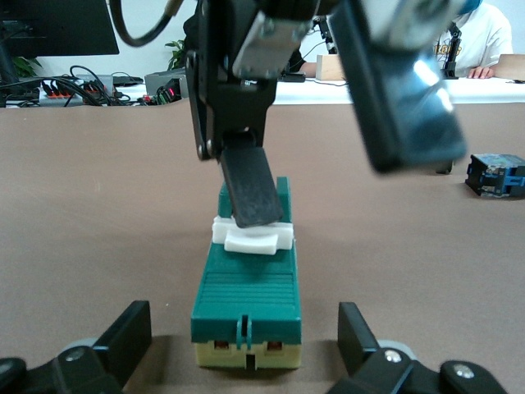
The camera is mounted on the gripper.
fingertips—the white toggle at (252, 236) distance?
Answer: About 45 mm from the white toggle at (252, 236).
